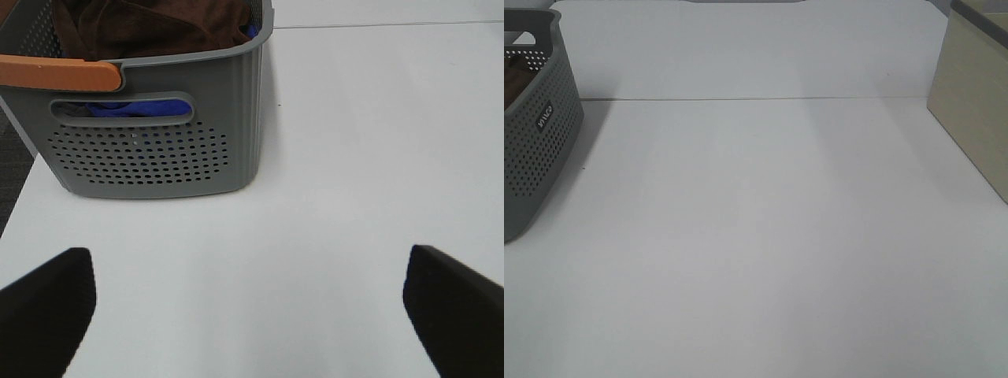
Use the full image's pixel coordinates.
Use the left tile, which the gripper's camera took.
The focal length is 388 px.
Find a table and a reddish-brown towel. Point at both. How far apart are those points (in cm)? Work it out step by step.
Table: pixel (354, 157), depth ≈ 48.7 cm
Reddish-brown towel: pixel (149, 24), depth ≈ 45.4 cm
Difference across the image ≈ 29.1 cm
Depth difference = 48.7 - 45.4 = 3.3 cm
Straight-line distance = sqrt(difference across the image^2 + depth difference^2) = sqrt(29.1^2 + 3.3^2) = 29.3 cm
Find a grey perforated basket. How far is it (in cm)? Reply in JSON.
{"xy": [149, 148], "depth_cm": 38.1}
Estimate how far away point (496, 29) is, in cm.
68.2
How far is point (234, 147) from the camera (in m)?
0.391
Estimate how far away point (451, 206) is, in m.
0.436
